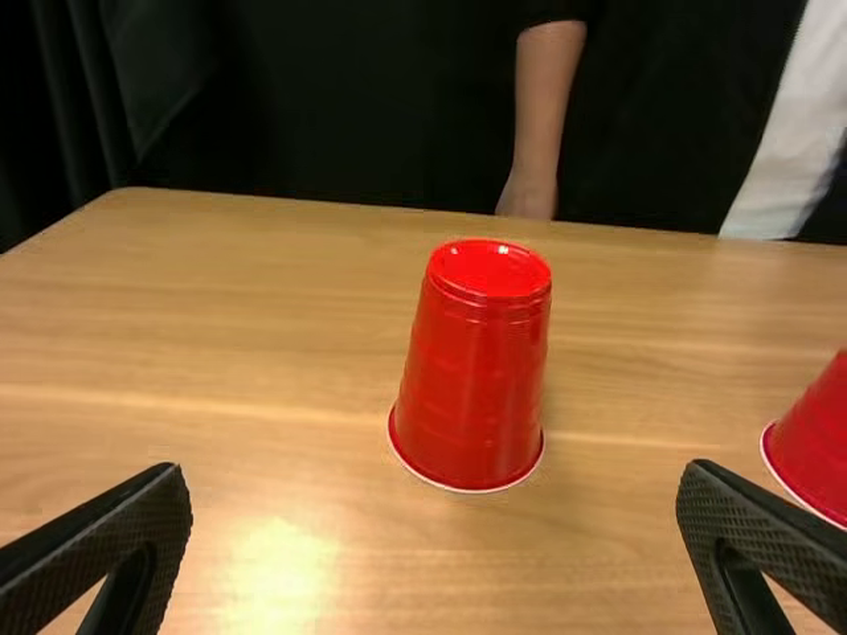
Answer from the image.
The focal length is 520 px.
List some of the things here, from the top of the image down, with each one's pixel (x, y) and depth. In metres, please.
- red plastic cup: [465, 416]; 0.259 m
- red plastic cup: [805, 450]; 0.288 m

